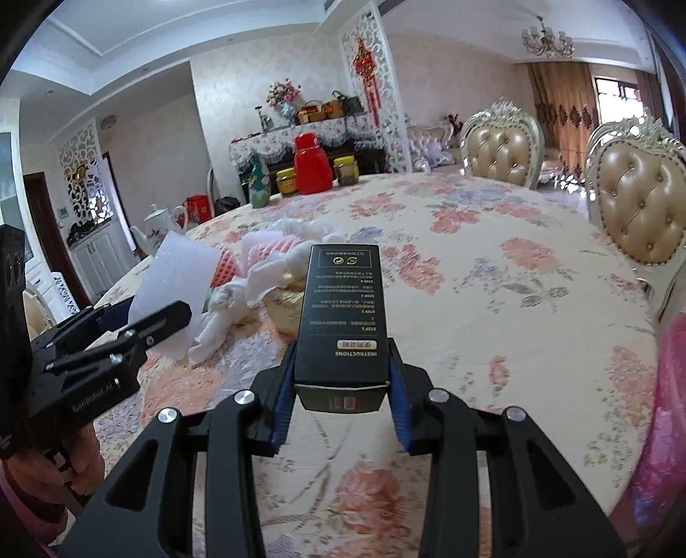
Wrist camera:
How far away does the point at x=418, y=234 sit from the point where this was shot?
About 17.6 inches

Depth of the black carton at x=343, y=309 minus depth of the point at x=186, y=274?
About -2.3 inches

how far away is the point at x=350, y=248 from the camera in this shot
About 5.7 inches

